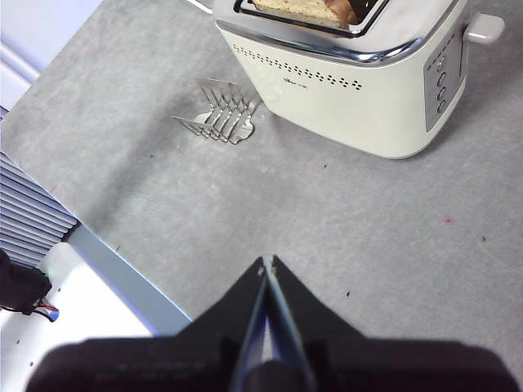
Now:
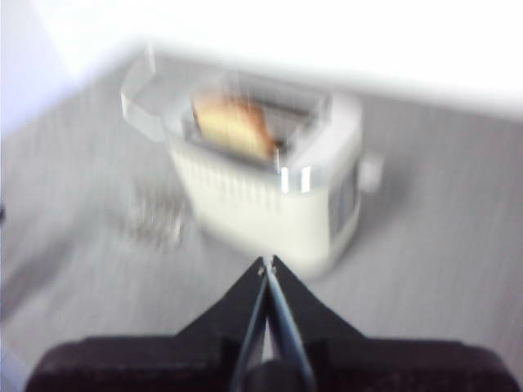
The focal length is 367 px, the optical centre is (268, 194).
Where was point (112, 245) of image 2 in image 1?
[187, 144]
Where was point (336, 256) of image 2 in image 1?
[433, 141]
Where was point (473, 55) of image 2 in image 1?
out of view
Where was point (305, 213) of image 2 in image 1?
[393, 96]
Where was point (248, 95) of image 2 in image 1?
out of view
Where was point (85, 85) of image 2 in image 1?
out of view
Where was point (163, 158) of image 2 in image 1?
[225, 38]
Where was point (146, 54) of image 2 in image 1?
out of view
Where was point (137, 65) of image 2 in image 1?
out of view
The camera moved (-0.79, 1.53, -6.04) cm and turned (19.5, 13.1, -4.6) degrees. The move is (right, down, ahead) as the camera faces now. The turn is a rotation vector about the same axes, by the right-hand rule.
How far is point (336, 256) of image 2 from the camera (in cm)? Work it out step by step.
Same point in image 1: (433, 141)
Lens distortion: small
Without the rotation = (433, 141) rotated by (-19.5, -13.1, 4.6) degrees = (340, 276)
Shift in y = 276 − 256 = 20 px
Pixels from centre = 276 − 194 = 82 px
Depth = (focal length × move down − pixels from centre × move ahead) ÷ shift = (367 × 1.53 − 82 × (-6.04)) ÷ 20 = (561.51 − (-495.28)) ÷ 20 = 1056.79 ÷ 20 = 52.8 cm
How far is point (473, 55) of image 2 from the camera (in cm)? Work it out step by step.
Same point in image 1: out of view, so can't triangulate
Depth by eye ≈ 66.9 cm
